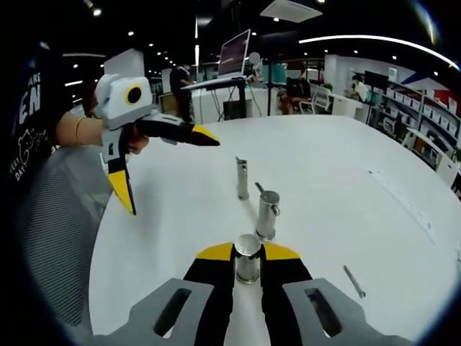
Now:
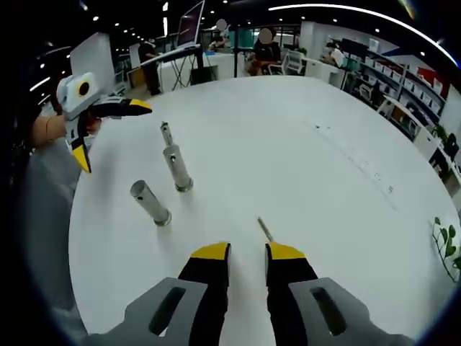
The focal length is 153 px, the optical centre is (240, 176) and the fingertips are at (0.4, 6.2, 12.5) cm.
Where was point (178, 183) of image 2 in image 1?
[261, 231]
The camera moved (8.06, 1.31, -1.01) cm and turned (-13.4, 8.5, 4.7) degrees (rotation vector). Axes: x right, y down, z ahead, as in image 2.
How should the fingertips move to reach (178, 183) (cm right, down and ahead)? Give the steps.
Match in image 1: (261, 231)
Lens distortion: too large to triangulate
Estimated depth ≈ 18.8 cm
Right of the camera ≈ -8.0 cm
Down from the camera ≈ 1.0 cm
Offset = (right, down, depth) − fingertips = (-8.0, 1.0, 18.8) − (0.4, 6.2, 12.5) = (-8.4, -5.2, 6.3) cm
Between the fingers? no
